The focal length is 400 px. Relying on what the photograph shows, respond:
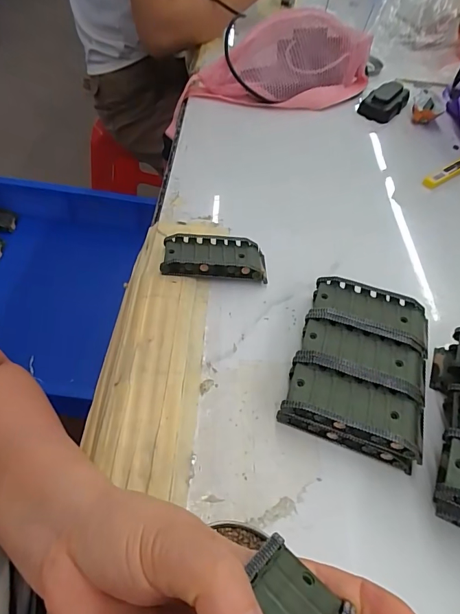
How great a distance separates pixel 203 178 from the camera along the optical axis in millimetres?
700

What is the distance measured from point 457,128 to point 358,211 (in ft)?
0.62

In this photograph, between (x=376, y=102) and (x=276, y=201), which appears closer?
(x=376, y=102)

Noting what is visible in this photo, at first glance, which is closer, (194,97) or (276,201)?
(194,97)

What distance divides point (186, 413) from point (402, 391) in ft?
0.50

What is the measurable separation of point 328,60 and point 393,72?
209 mm

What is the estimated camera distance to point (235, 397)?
11.95 inches

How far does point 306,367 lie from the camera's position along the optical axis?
0.964 feet

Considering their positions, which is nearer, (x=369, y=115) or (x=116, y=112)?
(x=369, y=115)

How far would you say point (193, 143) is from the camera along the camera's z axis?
626 millimetres

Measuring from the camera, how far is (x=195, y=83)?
0.58m

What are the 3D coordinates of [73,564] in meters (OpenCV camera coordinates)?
(-0.068, 0.112, 0.171)

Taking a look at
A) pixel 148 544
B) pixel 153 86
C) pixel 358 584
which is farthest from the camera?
pixel 153 86

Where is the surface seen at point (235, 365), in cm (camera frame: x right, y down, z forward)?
(0.4, 4.7, 32.0)

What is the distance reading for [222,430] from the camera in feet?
0.94

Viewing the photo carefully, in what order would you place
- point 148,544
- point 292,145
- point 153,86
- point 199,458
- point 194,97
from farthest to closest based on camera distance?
point 153,86 > point 292,145 > point 194,97 > point 199,458 > point 148,544

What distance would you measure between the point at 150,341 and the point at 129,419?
66 millimetres

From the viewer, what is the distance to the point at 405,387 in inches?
11.18

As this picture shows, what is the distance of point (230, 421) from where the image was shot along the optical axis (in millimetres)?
290

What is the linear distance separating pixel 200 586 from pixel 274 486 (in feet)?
0.46

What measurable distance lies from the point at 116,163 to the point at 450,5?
1045 millimetres

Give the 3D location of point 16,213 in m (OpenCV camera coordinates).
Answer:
(-0.381, -0.168, 0.691)

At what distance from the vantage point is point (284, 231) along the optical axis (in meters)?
0.78
